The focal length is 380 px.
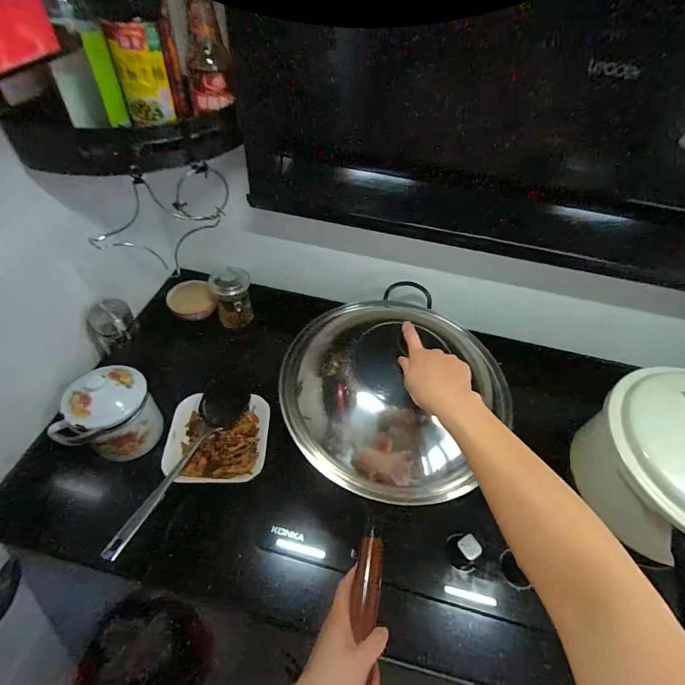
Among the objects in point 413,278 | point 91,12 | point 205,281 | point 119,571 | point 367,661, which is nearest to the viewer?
point 367,661

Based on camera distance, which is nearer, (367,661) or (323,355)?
(367,661)

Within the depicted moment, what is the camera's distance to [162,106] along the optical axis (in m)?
0.52

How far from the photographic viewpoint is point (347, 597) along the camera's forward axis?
16.97 inches

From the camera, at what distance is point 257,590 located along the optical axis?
0.62m

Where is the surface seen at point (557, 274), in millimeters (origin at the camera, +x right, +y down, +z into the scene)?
(558, -176, 997)

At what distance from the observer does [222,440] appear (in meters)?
0.71

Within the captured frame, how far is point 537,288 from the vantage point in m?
1.03

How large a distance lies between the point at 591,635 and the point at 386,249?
0.87m

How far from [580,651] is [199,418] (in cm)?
66.7

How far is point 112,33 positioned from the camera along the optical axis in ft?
1.47

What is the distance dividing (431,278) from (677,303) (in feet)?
1.80

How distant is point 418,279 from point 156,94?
734 millimetres

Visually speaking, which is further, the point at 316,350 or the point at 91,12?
the point at 316,350

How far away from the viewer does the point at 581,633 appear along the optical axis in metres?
0.27

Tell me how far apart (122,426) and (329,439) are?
0.35 metres

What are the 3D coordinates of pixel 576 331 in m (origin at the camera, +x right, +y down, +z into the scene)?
(0.624, -0.029, 1.022)

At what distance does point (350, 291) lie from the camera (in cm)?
104.8

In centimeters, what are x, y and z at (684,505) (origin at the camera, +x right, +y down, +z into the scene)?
(43.2, 20.6, 48.4)

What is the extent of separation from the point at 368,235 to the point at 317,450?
0.61m

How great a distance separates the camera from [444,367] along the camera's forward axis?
1.571 ft

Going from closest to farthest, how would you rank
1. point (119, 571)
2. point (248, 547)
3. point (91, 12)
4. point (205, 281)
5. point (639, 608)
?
point (639, 608), point (91, 12), point (119, 571), point (248, 547), point (205, 281)

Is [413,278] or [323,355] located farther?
[413,278]
